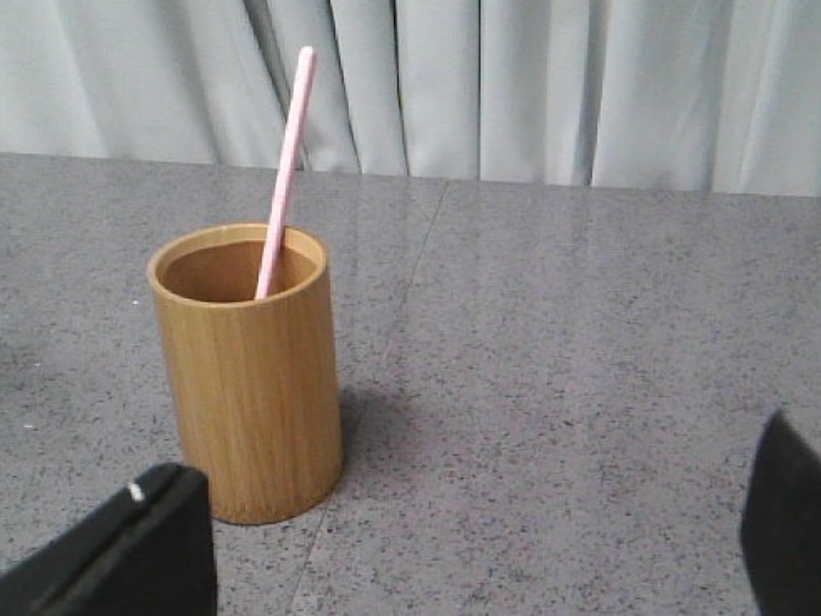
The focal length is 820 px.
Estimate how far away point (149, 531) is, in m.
0.10
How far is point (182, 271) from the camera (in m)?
0.40
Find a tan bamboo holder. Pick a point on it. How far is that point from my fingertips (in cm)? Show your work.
Where the fingertips would meet: at (478, 516), depth ≈ 11.7 cm
Tan bamboo holder: at (249, 361), depth ≈ 36.6 cm
Forward = object depth - fingertip depth = 36.6 - 11.7 = 24.9 cm
Right of the fingertips ≈ -9.5 cm
Down from the fingertips ≈ -0.1 cm
Straight-line distance = √(forward² + right² + down²) = √(24.9² + (-9.5)² + (-0.1)²) = 26.7 cm
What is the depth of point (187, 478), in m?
0.11
